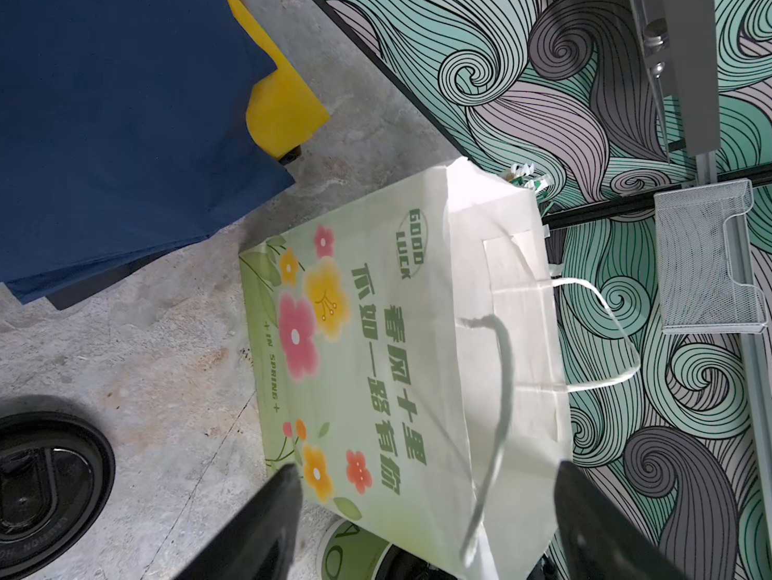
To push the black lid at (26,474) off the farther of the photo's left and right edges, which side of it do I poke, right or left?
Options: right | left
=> left
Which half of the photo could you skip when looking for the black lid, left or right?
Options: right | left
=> right
